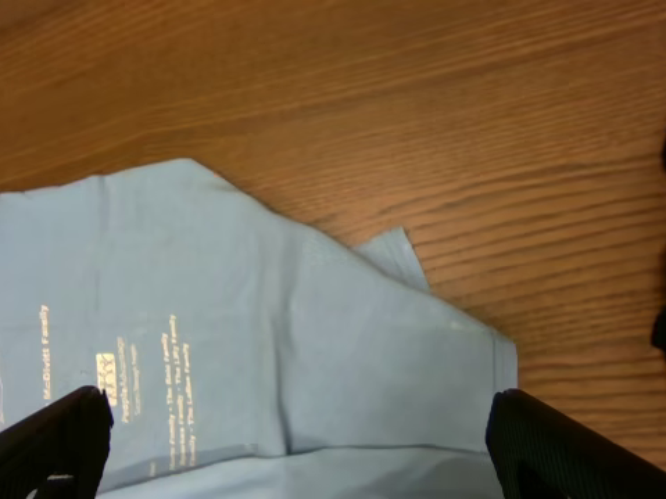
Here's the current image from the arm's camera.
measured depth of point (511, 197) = 31.8 centimeters
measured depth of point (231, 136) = 35.9 centimeters
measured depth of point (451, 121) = 33.1 centimeters
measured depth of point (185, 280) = 35.0 centimeters
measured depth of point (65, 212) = 37.7 centimeters
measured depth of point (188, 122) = 36.8 centimeters
